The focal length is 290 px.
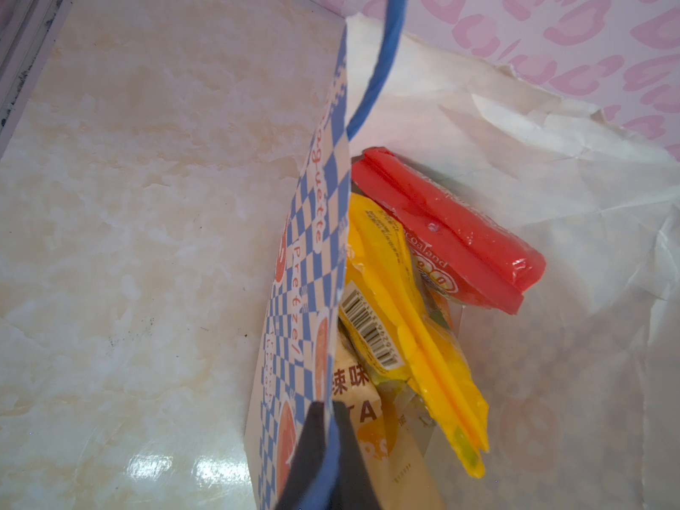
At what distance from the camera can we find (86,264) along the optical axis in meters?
0.27

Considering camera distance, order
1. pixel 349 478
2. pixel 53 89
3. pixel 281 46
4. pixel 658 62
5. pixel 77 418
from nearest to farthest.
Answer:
pixel 349 478 < pixel 77 418 < pixel 53 89 < pixel 281 46 < pixel 658 62

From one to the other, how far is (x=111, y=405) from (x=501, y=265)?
0.35 meters

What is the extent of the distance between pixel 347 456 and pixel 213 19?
0.45 m

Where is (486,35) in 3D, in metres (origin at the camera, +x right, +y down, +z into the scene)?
(0.211, -0.297, 0.424)

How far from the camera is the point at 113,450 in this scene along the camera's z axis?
261 mm

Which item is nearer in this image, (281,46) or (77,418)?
(77,418)

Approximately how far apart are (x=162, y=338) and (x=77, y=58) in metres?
0.30

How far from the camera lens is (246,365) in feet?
1.02

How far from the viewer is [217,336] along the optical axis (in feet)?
1.00

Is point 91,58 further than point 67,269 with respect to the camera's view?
Yes

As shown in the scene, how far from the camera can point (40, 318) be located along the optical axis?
25.4cm

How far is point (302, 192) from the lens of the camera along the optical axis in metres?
0.11

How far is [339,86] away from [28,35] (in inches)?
17.16

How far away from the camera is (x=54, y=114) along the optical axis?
0.911 feet

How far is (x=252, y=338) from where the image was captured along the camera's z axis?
0.32 meters

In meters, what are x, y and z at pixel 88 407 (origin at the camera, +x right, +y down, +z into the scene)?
(-0.240, 0.136, 0.259)
